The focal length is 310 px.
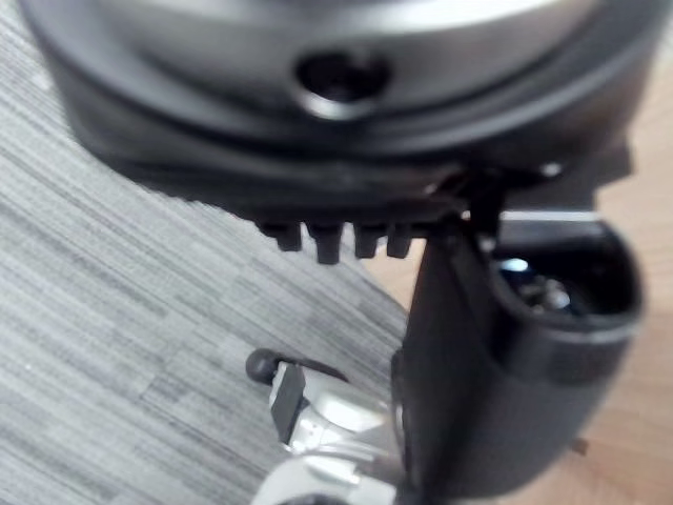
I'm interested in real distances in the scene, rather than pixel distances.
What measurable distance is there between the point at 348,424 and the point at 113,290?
0.49 metres

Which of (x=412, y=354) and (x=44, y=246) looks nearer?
(x=412, y=354)

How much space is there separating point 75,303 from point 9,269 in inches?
4.33

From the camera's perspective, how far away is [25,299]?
488mm

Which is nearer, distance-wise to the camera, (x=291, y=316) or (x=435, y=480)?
(x=435, y=480)

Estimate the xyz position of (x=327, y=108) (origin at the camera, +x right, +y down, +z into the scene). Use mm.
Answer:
(-4, -25, 47)

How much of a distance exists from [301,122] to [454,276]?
0.04 metres

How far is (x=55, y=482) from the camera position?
1.504 feet

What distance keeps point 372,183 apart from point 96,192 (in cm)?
68.3

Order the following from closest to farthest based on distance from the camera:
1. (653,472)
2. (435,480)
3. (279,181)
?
(279,181), (435,480), (653,472)

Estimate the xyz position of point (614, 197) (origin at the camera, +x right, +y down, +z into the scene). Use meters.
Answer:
(0.197, -0.058, 0.235)

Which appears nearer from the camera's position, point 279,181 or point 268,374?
point 279,181

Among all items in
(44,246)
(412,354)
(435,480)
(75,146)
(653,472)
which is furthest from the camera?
(75,146)

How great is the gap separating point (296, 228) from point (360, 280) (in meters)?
0.56

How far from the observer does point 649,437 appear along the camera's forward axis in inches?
15.60

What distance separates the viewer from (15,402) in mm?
460

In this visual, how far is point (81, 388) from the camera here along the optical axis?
1.610 feet

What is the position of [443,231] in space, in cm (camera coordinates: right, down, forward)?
(1.9, -0.9, 6.6)

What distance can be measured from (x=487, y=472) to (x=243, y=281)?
0.56 metres

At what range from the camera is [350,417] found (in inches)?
10.26

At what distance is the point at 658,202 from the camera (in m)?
0.22

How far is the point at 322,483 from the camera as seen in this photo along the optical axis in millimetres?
191

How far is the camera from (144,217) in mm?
565
